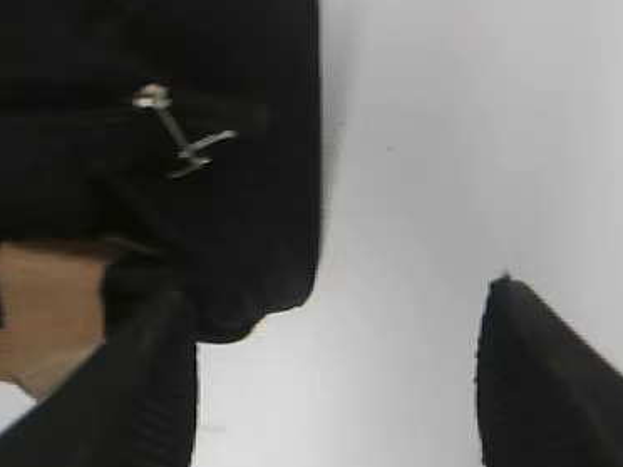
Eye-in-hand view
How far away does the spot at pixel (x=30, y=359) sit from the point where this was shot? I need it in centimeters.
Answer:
23.3
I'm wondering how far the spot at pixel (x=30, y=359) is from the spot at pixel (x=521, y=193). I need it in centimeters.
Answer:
23.8
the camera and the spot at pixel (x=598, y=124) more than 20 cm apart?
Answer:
Yes.
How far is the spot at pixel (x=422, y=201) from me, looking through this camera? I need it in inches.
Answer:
15.2
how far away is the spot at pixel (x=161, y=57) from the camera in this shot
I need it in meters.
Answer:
0.214
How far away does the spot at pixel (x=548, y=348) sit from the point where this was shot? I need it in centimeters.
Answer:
9.7
